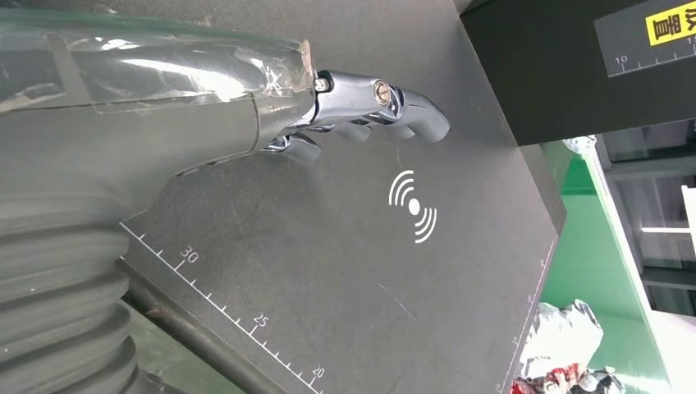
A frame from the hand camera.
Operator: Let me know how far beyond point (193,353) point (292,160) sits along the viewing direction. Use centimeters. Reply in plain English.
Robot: The distance from the camera to point (292,160) minus the distance to point (193,353) comes out to 3 cm.
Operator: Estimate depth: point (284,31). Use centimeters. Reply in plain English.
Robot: Along the camera's viewing axis, point (284,31) is 18 cm out.
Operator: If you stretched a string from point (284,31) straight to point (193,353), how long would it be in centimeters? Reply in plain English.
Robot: distance from point (284,31) to point (193,353) is roughly 16 cm
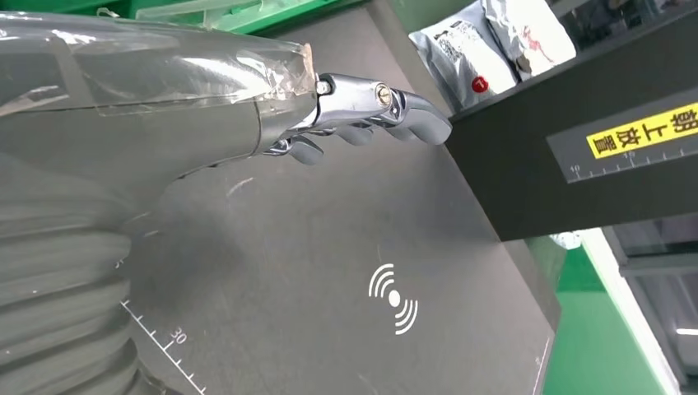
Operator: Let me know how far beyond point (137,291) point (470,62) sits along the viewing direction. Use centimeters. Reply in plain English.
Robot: The distance from the camera to point (470,62) minus the distance to point (137,291) comes out to 23 cm.
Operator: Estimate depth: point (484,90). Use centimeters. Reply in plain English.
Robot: Along the camera's viewing axis, point (484,90) is 40 cm out.
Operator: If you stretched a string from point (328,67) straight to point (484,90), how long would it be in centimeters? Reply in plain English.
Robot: distance from point (328,67) to point (484,90) is roughly 21 cm
